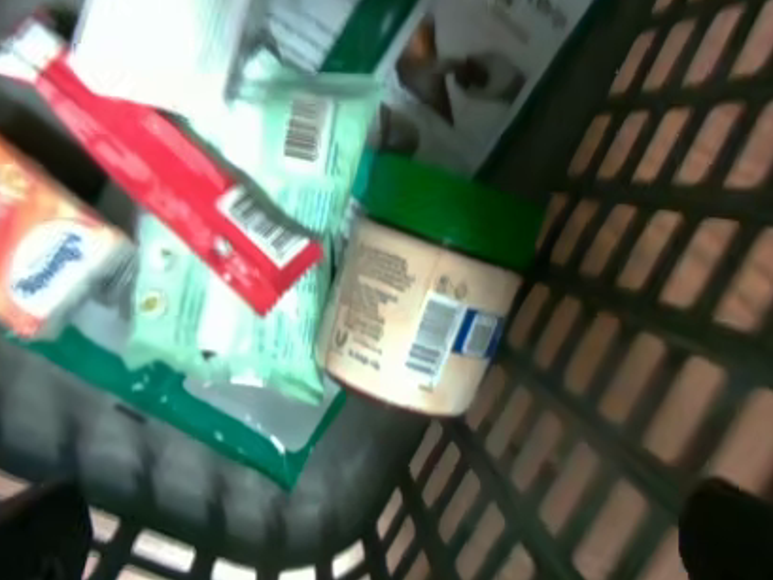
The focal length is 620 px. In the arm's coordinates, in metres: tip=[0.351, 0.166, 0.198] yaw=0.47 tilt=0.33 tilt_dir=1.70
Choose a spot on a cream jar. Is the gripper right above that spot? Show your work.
Cream jar: pixel (422, 303)
Going straight down, the gripper lands at: (336, 334)
Error right in the image ≈ 0.028 m
Error up in the image ≈ 0.014 m
Image right, in the arm's axes = (cos(yaw), sin(yaw)) = (cos(0.47), sin(0.47)) = (0.892, 0.453)
Image up, in the arm's axes = (-sin(yaw), cos(yaw)) = (-0.453, 0.892)
Move = error right × image right + error up × image up = 0.028 × (0.892, 0.453) + 0.014 × (-0.453, 0.892) = (0.019, 0.025) m
Target = tip + move = (0.351, 0.166) + (0.019, 0.025) = (0.370, 0.191) m
Distance to move = √(0.019² + 0.025²) = 0.031 m
Lined up (within 0.02 m)? 0.031 ≥ 0.02, so no
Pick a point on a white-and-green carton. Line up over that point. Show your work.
White-and-green carton: pixel (471, 38)
Going straight down, the gripper lands at: (336, 334)
Error right in the image ≈ 0.055 m
Error up in the image ≈ 0.113 m
Image right, in the arm's axes = (cos(yaw), sin(yaw)) = (cos(0.47), sin(0.47)) = (0.892, 0.453)
Image up, in the arm's axes = (-sin(yaw), cos(yaw)) = (-0.453, 0.892)
Move = error right × image right + error up × image up = 0.055 × (0.892, 0.453) + 0.113 × (-0.453, 0.892) = (-0.002, 0.126) m
Target = tip + move = (0.351, 0.166) + (-0.002, 0.126) = (0.349, 0.292) m
Distance to move = √((-0.002)² + 0.126²) = 0.126 m
Lined up already (within 0.02 m)? 0.126 ≥ 0.02, so no
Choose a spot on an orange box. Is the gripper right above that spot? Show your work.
Orange box: pixel (0, 237)
Going straight down, the gripper lands at: (336, 334)
Error right in the image ≈ -0.118 m
Error up in the image ≈ 0.034 m
Image right, in the arm's axes = (cos(yaw), sin(yaw)) = (cos(0.47), sin(0.47)) = (0.892, 0.453)
Image up, in the arm's axes = (-sin(yaw), cos(yaw)) = (-0.453, 0.892)
Move = error right × image right + error up × image up = -0.118 × (0.892, 0.453) + 0.034 × (-0.453, 0.892) = (-0.121, -0.023) m
Target = tip + move = (0.351, 0.166) + (-0.121, -0.023) = (0.230, 0.143) m
Distance to move = √((-0.121)² + (-0.023)²) = 0.123 m
Lined up (within 0.02 m)? 0.123 ≥ 0.02, so no
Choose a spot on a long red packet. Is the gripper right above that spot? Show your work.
Long red packet: pixel (180, 169)
Going straight down, the gripper lands at: (336, 334)
Error right in the image ≈ -0.056 m
Error up in the image ≈ 0.059 m
Image right, in the arm's axes = (cos(yaw), sin(yaw)) = (cos(0.47), sin(0.47)) = (0.892, 0.453)
Image up, in the arm's axes = (-sin(yaw), cos(yaw)) = (-0.453, 0.892)
Move = error right × image right + error up × image up = -0.056 × (0.892, 0.453) + 0.059 × (-0.453, 0.892) = (-0.077, 0.027) m
Target = tip + move = (0.351, 0.166) + (-0.077, 0.027) = (0.274, 0.193) m
Distance to move = √((-0.077)² + 0.027²) = 0.082 m
Lined up (within 0.02 m)? 0.082 ≥ 0.02, so no
